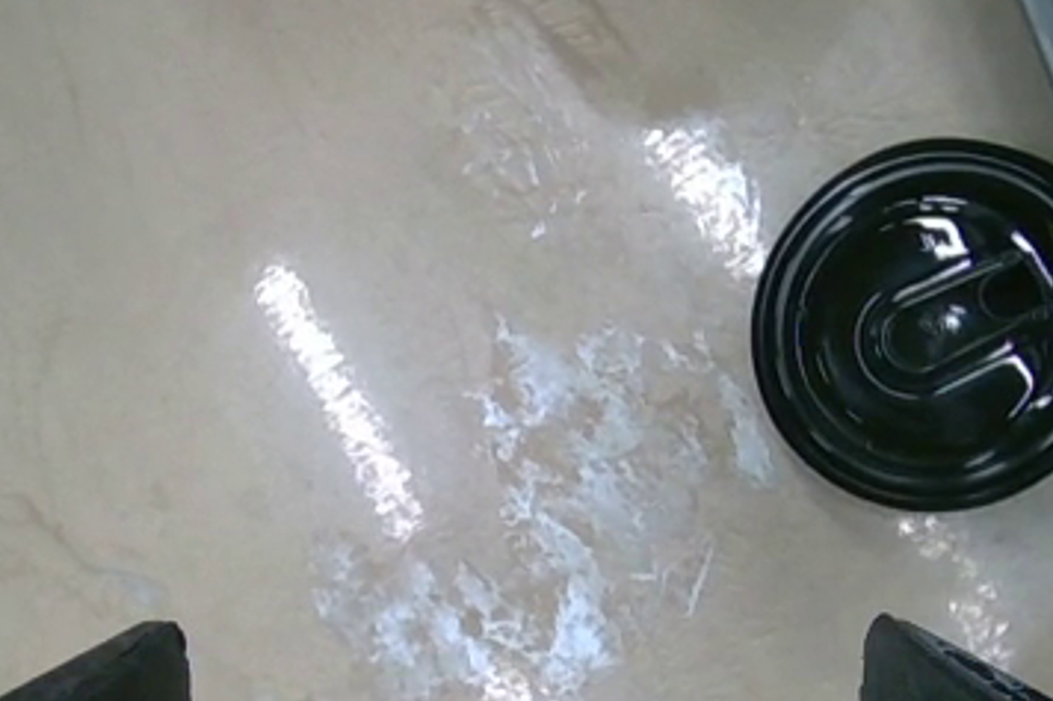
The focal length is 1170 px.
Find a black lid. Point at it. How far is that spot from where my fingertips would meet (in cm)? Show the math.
Where the fingertips would meet: pixel (521, 646), depth ≈ 14.9 cm
Black lid: pixel (945, 309), depth ≈ 29.5 cm
Ahead = object depth − fingertip depth = 29.5 − 14.9 = 14.6 cm
Right of the fingertips ≈ 10.6 cm
Down from the fingertips ≈ -6.8 cm
Total distance = √(ahead² + right² + down²) = √(14.6² + 10.6² + (-6.8)²) = 19.3 cm
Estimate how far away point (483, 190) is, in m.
0.352
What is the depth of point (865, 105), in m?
0.324
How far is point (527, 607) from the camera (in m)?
0.345
